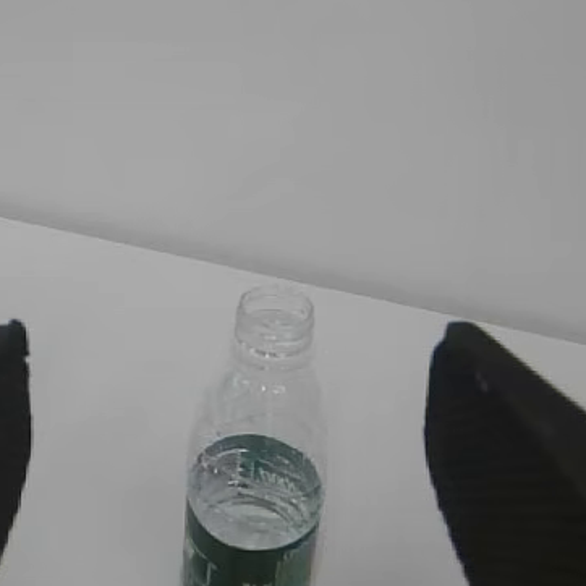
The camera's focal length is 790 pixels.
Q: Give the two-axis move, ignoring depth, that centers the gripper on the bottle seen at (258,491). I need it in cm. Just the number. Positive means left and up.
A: -1.5, -16.6
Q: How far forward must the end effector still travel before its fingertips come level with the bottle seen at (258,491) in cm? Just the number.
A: 13.5
